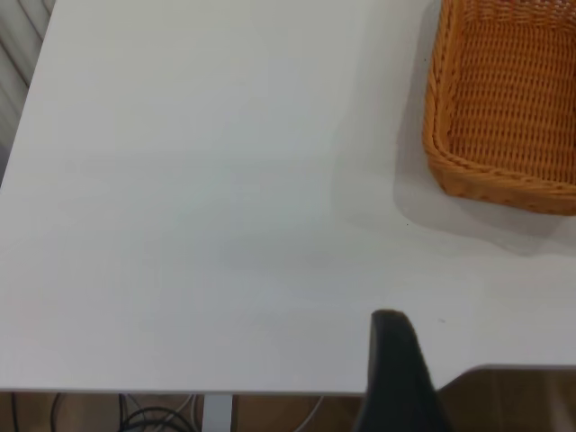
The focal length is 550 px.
[INFO] Euclidean the surface at x=391, y=223–the surface at x=160, y=305: 22.4 cm.
[INFO] estimated depth of the surface at x=160, y=305: 48.7 cm.
[INFO] sensor-to-surface at x=378, y=43 distance: 61.0 cm.
